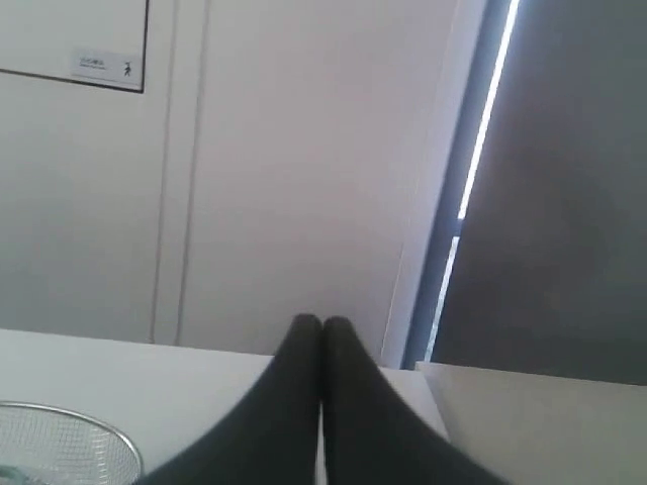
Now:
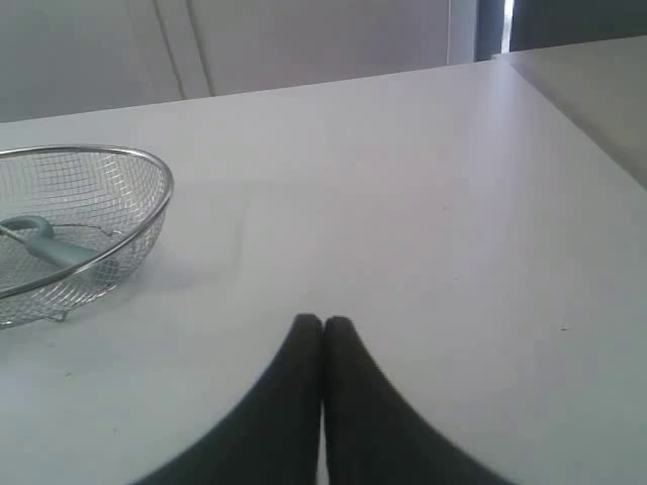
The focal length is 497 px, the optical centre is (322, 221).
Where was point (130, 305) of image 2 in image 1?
out of view
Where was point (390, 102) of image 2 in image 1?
hidden
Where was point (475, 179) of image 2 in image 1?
out of view
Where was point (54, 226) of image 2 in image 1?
[30, 481]
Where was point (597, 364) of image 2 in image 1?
out of view
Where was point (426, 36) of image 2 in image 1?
[372, 307]
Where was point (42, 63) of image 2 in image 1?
[42, 257]
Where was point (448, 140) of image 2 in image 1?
hidden
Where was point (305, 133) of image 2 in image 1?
hidden
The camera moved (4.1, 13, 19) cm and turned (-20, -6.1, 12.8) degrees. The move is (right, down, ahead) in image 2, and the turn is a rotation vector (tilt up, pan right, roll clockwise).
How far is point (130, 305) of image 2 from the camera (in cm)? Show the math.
Same point in image 1: out of view, so can't triangulate
Depth ≈ 37.9 cm
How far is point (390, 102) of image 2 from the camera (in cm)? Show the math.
Same point in image 1: hidden, so can't triangulate
Depth ≈ 63.4 cm
